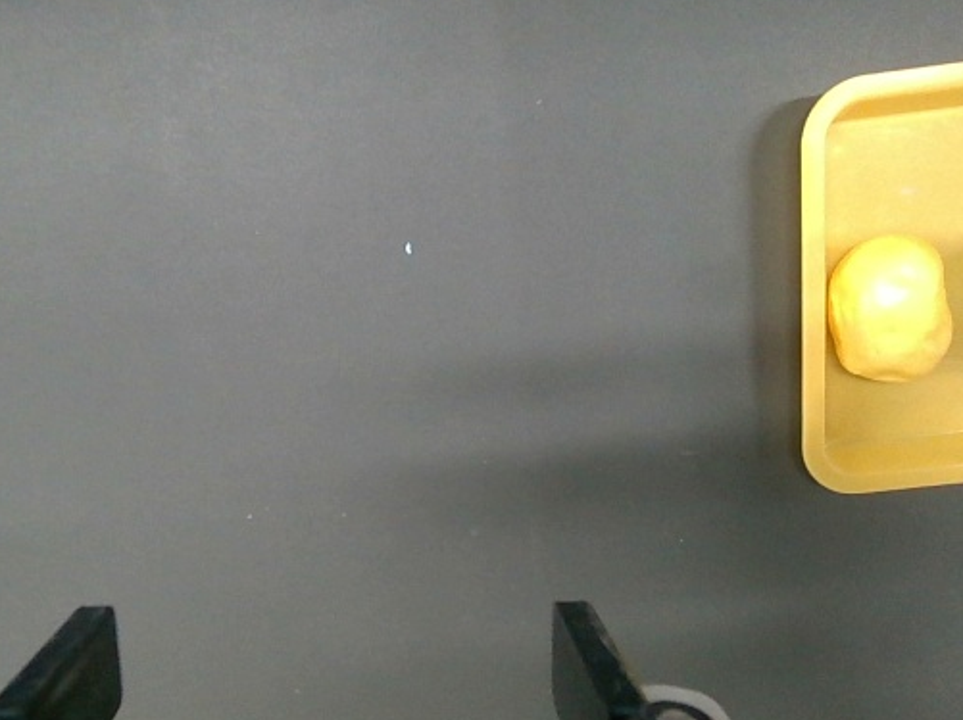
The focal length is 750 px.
Prompt: how much do i slide the jaws over and up or down so they're lined up on the lumpy yellow potato at column 888, row 313
Roughly is fine. Answer in a sentence.
Response: In the plane at right angles to the fingers, the tool must move to align with the lumpy yellow potato at column 888, row 313 by 12 inches to the right and 3 inches up.

Prompt: Tell me how much farther the gripper must advance to line up with the lumpy yellow potato at column 888, row 313. Roughly is fine. Answer in a sentence.
Response: The fingertips would draw level with the lumpy yellow potato at column 888, row 313 after a forward move of 11 inches.

